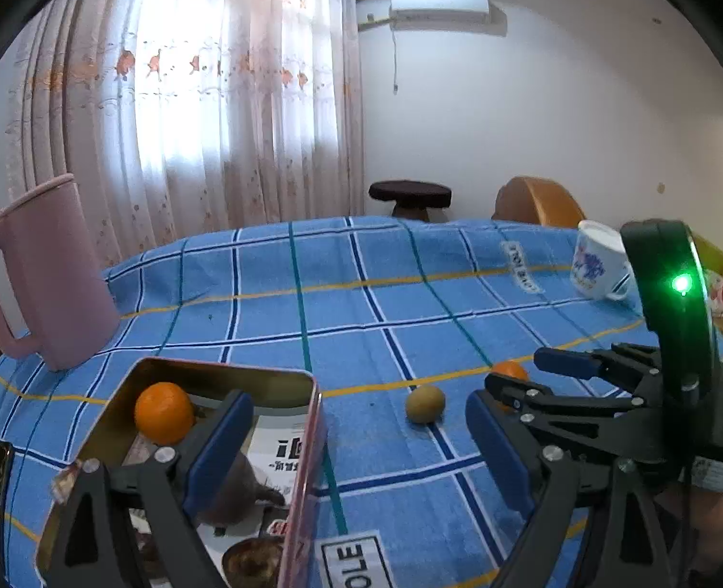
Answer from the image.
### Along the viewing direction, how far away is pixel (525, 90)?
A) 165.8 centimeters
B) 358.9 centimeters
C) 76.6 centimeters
A

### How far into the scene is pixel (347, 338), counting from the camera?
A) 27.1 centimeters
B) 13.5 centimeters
A

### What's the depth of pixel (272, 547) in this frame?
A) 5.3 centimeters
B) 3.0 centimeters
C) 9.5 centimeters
C

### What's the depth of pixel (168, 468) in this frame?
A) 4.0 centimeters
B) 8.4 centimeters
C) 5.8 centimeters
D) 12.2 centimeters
C

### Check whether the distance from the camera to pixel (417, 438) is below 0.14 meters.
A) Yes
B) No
B

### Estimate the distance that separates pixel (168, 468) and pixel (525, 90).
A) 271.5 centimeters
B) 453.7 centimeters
A

